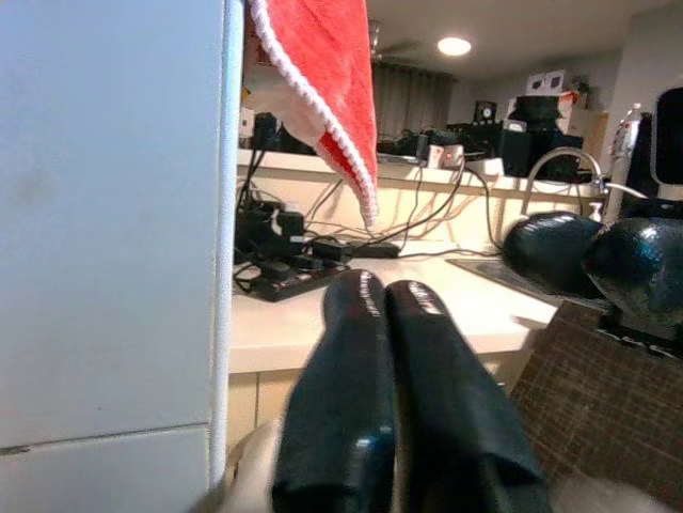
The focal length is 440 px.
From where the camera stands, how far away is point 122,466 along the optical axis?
260 mm

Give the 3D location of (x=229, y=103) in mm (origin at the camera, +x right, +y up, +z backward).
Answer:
(-62, 82, -233)

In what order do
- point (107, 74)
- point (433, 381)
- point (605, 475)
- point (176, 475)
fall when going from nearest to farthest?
point (433, 381), point (107, 74), point (176, 475), point (605, 475)

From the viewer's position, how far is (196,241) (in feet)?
0.80

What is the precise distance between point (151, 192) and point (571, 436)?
1.893ft

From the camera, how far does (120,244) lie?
0.23m

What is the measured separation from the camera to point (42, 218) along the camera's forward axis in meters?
0.21

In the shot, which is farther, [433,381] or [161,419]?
[161,419]

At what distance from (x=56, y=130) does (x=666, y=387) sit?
61.6 cm

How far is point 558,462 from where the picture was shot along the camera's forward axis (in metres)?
0.56

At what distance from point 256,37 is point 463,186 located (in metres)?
1.02

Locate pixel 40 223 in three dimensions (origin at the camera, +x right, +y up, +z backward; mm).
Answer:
(-147, 16, -209)

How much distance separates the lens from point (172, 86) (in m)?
0.22

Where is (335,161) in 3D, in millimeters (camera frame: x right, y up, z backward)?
(-8, 80, -370)

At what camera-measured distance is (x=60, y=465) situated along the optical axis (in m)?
0.24

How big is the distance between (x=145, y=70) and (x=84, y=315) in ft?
0.42

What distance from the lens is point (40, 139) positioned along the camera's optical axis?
0.659 ft

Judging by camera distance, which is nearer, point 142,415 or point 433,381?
point 433,381

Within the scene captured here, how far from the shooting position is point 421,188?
1.17 m

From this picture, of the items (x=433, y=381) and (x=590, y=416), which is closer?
(x=433, y=381)

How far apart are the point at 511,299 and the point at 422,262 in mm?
247

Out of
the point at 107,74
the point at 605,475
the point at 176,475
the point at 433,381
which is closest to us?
the point at 433,381

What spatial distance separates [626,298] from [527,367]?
0.60 meters
